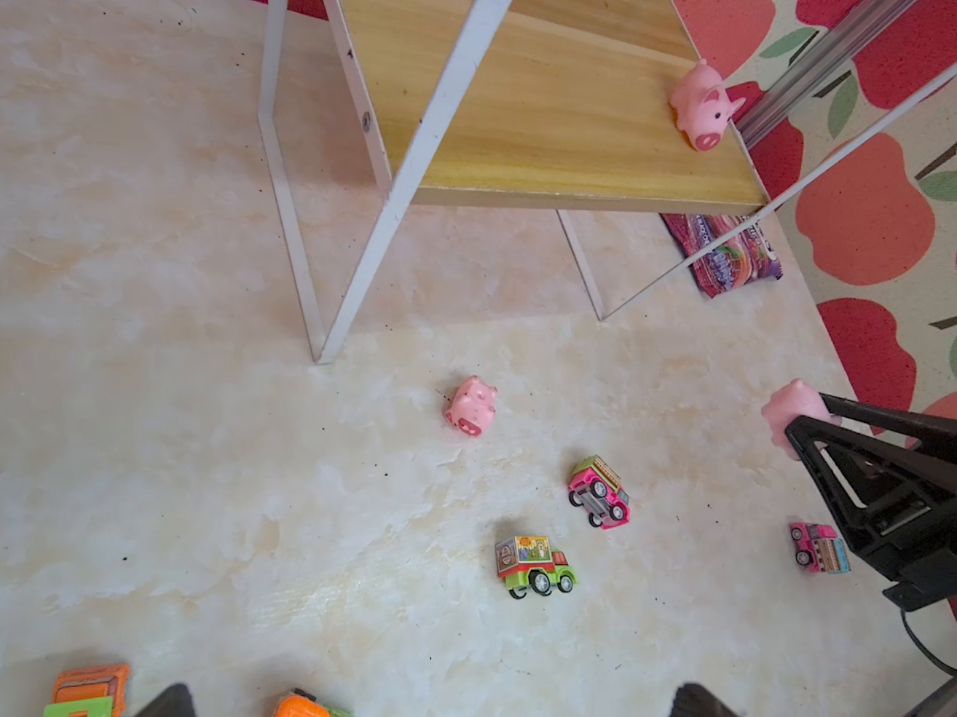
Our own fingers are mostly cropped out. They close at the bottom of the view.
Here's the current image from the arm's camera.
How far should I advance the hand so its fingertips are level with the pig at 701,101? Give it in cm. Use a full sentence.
Along where the gripper points, the separation between its tips and the pig at 701,101 is 29.3 centimetres.

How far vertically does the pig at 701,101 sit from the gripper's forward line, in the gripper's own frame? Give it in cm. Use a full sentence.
The gripper's vertical error to the pig at 701,101, expressed in its own frame, is 12.0 centimetres up.

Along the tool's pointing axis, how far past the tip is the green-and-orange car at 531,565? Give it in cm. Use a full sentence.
The green-and-orange car at 531,565 lies ahead of the gripper tips, along the gripper axis, by 19.6 centimetres.

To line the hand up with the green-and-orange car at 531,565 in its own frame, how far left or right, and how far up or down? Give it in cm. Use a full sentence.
To center the green-and-orange car at 531,565 on the tool axis, the gripper moves 6.8 centimetres right and 14.1 centimetres down.

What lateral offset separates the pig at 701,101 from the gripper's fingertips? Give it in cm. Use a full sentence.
The side-to-side move that centers the gripper on the pig at 701,101 is 17.0 centimetres right.

